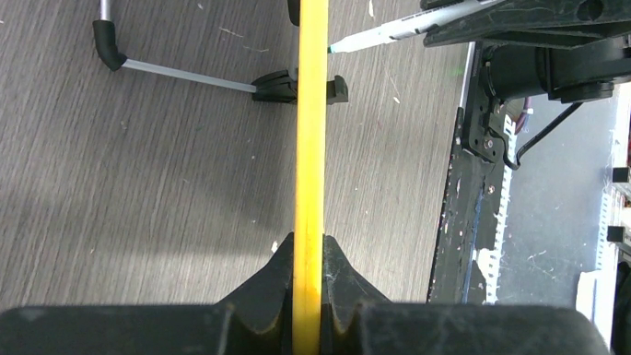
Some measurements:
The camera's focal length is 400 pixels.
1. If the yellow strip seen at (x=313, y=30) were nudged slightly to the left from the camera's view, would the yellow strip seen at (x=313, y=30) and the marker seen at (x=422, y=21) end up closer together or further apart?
Further apart
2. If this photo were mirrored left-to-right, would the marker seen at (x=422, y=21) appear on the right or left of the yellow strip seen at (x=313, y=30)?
Left
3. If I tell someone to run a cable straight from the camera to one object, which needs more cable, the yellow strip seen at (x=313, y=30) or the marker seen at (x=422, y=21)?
The marker
